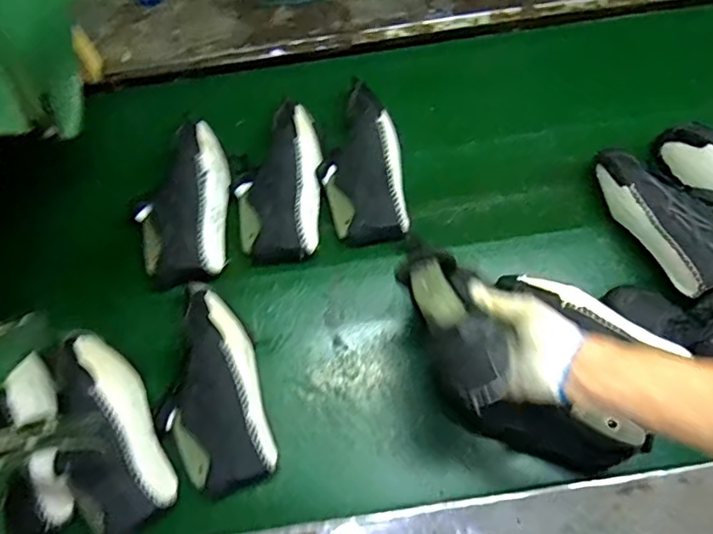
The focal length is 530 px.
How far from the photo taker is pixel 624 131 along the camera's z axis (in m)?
1.029

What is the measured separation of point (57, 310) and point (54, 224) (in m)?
0.143

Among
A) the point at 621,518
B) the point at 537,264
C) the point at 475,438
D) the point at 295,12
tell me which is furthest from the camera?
the point at 295,12

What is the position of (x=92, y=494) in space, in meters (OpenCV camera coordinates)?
(-0.344, 0.296, 0.689)

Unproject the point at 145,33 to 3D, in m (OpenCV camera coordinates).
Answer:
(-0.381, -0.421, 0.955)

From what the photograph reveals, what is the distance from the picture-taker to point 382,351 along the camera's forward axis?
2.637ft

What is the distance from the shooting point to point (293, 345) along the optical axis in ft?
2.646

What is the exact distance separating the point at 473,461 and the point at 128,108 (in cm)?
85.9

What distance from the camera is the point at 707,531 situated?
65.8 cm

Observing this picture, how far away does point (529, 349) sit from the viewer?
550 millimetres

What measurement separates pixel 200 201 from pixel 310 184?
173mm

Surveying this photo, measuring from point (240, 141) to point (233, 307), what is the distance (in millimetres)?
325

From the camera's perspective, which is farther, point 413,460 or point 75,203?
point 75,203

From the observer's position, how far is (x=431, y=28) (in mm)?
937

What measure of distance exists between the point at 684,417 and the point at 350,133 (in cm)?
61.5

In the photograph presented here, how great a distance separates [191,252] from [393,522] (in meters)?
0.469

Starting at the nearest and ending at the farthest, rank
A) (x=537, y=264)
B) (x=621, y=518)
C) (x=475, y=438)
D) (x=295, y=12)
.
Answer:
1. (x=621, y=518)
2. (x=475, y=438)
3. (x=537, y=264)
4. (x=295, y=12)

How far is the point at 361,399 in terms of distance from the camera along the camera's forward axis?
782 mm

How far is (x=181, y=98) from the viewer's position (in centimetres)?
95.4

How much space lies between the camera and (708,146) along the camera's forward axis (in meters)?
0.780

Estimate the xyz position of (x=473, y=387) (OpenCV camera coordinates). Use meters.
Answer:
(0.118, 0.121, 0.534)

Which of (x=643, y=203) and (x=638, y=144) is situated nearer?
(x=643, y=203)
